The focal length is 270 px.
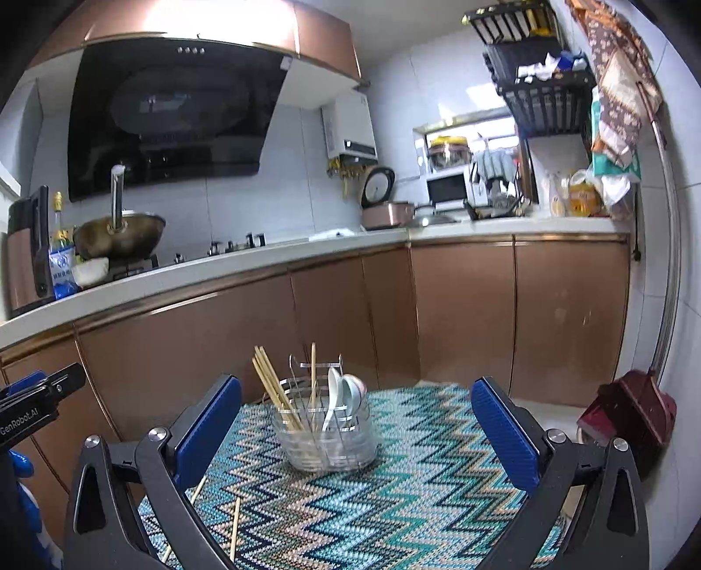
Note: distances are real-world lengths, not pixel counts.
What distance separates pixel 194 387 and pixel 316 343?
0.38m

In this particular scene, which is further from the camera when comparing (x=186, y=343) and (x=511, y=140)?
(x=511, y=140)

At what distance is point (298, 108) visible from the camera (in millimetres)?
1300

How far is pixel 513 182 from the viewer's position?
1.07m

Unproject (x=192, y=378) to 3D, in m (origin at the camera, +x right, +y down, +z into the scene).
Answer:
(-0.372, 0.180, 0.512)

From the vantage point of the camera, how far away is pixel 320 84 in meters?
1.07

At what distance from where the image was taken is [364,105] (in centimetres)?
148.9

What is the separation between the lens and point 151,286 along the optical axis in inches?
17.16

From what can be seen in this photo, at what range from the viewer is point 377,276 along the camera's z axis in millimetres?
980

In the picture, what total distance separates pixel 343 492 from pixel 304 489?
0.06 m

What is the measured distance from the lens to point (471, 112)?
4.036 ft

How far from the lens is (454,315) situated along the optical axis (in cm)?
106.5

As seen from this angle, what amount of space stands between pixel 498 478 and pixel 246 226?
1282 mm

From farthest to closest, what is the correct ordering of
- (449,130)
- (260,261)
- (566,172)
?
(449,130) → (566,172) → (260,261)

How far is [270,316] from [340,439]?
16.43 inches

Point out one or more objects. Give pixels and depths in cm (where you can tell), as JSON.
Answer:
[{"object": "zigzag mat", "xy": [394, 504], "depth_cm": 27.2}, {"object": "dark red dustpan", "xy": [631, 412]}]

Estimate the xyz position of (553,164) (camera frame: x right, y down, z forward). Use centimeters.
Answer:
(103.0, -70.4, 100.6)

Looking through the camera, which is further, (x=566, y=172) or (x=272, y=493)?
(x=566, y=172)
